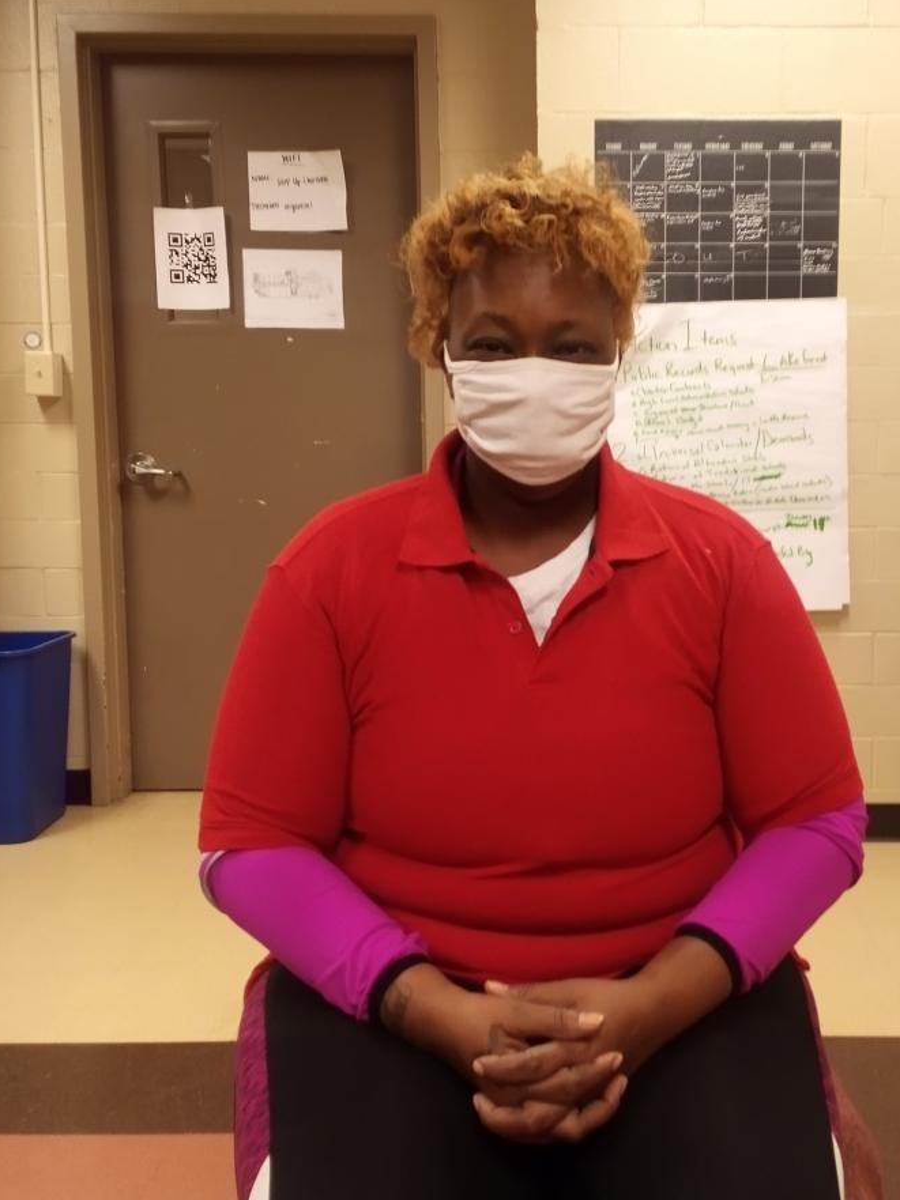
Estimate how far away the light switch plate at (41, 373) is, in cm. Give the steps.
Edges: (45, 349), (46, 403)
Physical size ≈ 15.1 cm
Size in the image = √((46 − 45)² + (403 − 349)²) = 54 px
Focal length ≈ 1240 px
Distance from the camera = focal length × physical size / size in the image = 1240 × 15.1 / 54 = 346.7 cm
